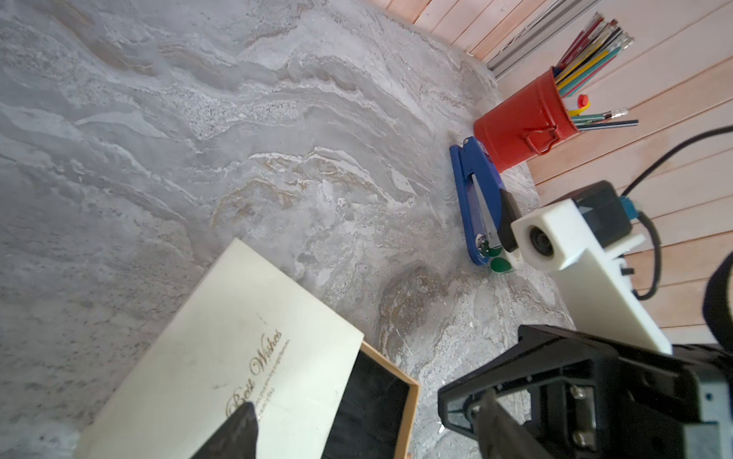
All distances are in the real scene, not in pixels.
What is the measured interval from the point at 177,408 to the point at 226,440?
0.177 feet

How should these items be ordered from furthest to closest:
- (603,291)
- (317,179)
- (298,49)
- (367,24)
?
1. (367,24)
2. (298,49)
3. (317,179)
4. (603,291)

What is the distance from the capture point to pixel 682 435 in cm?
10.8

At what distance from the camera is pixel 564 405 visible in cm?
13.7

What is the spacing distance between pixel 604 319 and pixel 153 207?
9.72 inches

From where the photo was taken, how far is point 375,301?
9.22 inches

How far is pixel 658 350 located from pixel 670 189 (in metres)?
0.562

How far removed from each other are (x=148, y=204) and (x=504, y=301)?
377 mm

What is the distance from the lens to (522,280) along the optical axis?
0.420m

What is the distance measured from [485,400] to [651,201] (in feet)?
2.170

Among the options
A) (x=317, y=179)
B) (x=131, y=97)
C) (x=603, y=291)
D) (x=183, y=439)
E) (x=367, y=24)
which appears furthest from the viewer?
(x=367, y=24)

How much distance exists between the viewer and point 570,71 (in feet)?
1.238

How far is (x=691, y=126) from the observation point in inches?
19.15

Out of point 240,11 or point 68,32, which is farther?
point 240,11

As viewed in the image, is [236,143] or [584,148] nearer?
[236,143]

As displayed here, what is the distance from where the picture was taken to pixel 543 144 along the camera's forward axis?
0.408 meters

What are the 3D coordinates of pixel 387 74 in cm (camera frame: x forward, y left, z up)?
(35.2, -2.5, 17.0)

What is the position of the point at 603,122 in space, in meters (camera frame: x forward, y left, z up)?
(0.395, -0.318, 0.133)

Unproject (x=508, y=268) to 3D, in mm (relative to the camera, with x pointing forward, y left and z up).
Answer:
(359, -178, -47)

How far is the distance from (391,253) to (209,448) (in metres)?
0.205

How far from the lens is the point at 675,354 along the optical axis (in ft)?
0.425

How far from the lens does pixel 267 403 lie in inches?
5.11

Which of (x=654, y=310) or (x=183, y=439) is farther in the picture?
(x=654, y=310)
